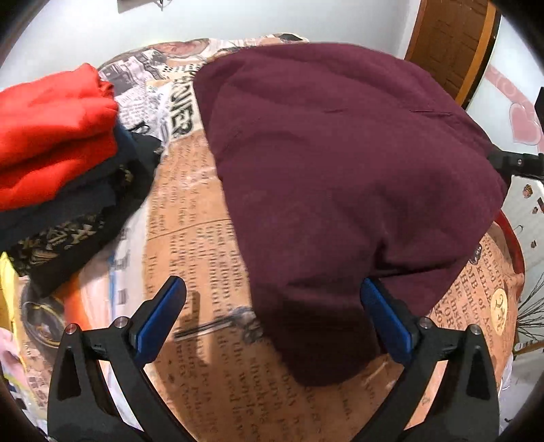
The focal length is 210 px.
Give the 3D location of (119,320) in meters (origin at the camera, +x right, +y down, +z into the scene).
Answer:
(-0.063, 0.042, 0.061)

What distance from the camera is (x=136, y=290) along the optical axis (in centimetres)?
13.0

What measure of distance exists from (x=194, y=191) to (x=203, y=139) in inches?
3.51

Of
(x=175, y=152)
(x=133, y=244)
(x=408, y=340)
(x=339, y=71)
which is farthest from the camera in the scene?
(x=175, y=152)

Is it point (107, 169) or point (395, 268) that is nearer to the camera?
point (395, 268)

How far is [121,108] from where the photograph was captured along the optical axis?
0.969 ft

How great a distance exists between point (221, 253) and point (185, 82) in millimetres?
329

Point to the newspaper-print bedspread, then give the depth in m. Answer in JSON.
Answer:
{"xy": [190, 238], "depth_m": 0.150}

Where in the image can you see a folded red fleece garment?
[50, 136]

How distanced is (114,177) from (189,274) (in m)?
0.14

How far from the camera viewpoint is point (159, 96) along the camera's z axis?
30.2 centimetres

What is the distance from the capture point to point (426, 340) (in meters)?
0.05

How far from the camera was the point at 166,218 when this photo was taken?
170 millimetres

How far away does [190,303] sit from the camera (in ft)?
0.40

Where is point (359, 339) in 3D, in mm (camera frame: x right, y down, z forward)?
(49, 67, 95)

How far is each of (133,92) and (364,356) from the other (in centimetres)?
54.2

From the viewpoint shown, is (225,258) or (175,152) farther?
(175,152)

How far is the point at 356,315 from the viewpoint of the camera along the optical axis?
9.8 centimetres

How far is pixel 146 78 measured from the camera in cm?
33.4

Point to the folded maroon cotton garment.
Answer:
[340, 177]
